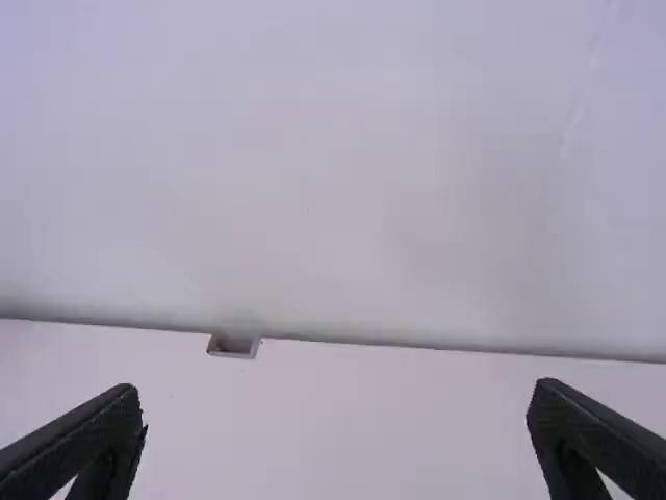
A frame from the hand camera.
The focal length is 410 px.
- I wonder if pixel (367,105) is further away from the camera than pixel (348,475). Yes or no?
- No
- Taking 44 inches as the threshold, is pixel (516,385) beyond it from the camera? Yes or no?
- No
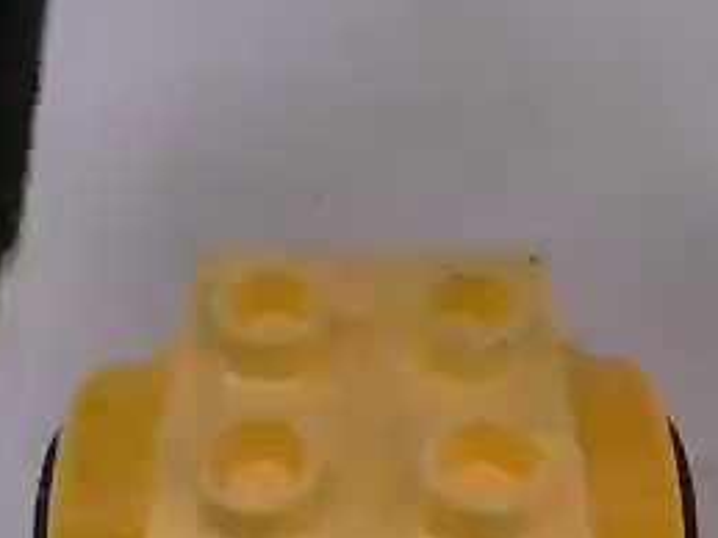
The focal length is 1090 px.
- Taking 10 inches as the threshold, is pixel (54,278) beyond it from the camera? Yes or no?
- No
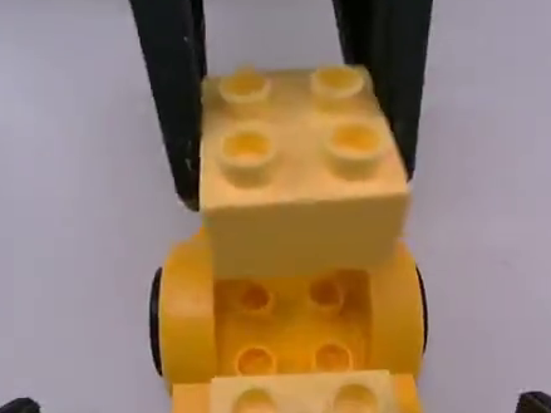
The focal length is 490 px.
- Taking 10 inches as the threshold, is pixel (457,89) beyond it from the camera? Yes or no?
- No
